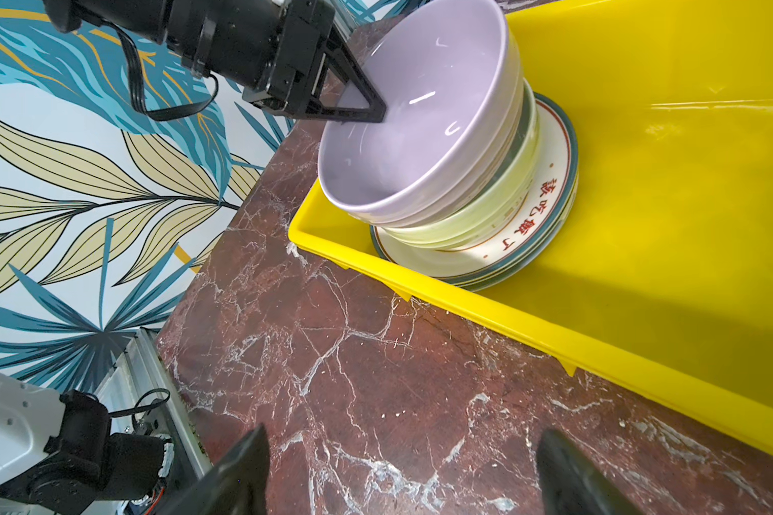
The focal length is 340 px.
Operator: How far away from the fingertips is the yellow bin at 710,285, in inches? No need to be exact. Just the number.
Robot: 9
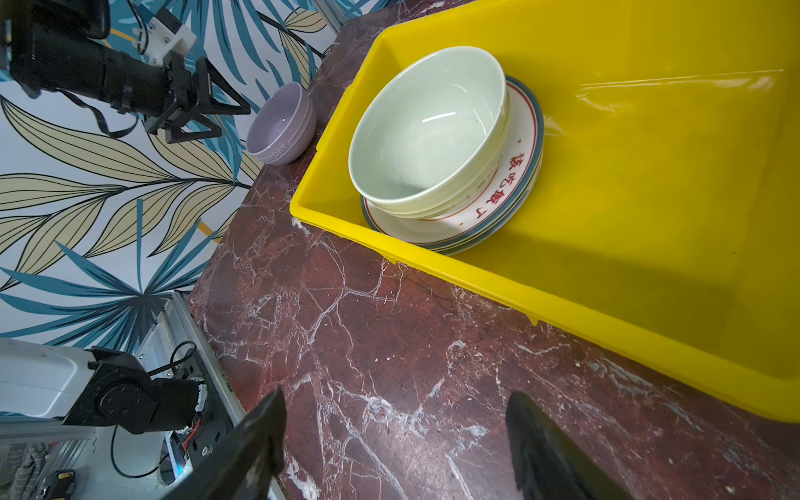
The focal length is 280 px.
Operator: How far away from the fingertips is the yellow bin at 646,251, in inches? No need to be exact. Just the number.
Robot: 9
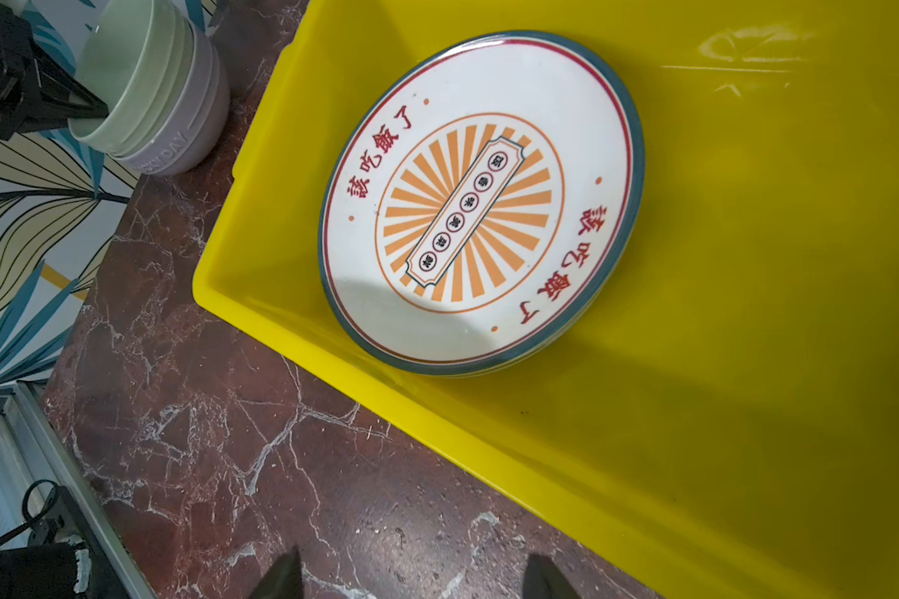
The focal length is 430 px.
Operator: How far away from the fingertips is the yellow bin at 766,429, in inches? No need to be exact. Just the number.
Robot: 8
